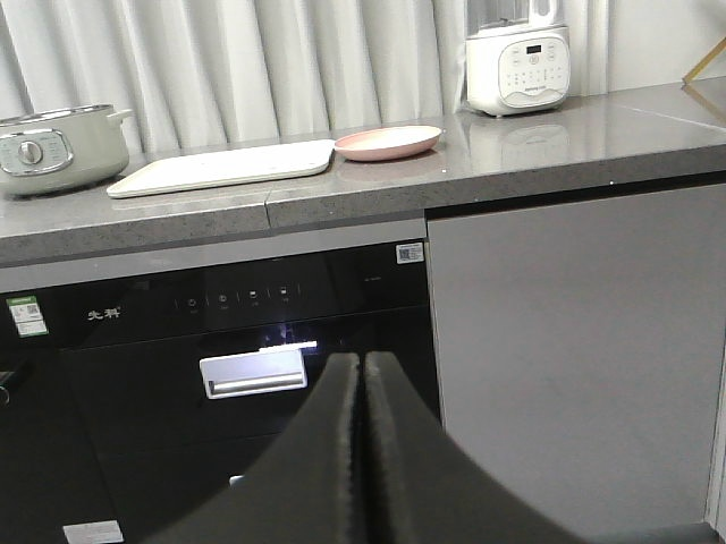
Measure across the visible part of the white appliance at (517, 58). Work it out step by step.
True span ≈ 20.3 cm
Edge pixels: (466, 58), (568, 58)
Span in the image = 568 − 466 = 102 px
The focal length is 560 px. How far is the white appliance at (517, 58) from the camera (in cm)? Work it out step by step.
Depth = focal length × true span ÷ span in the image = 560 × 20.3 ÷ 102 = 111.5 cm
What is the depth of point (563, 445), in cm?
100.5
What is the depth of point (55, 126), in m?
0.992
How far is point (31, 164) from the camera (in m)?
0.985
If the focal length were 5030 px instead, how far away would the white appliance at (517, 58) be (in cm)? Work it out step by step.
Depth = focal length × true span ÷ span in the image = 5030 × 20.3 ÷ 102 = 1001.1 cm
